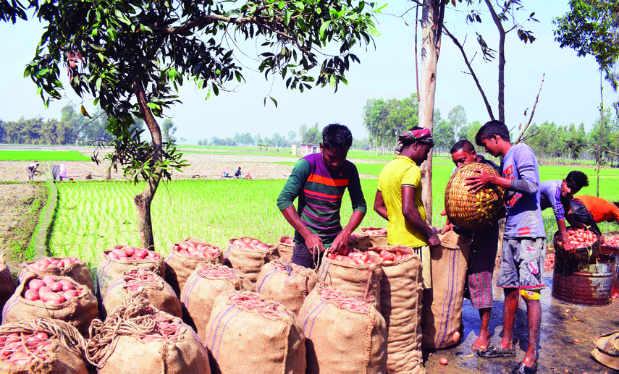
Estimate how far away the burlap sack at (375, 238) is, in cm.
449.6
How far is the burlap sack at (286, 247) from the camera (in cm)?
434.4
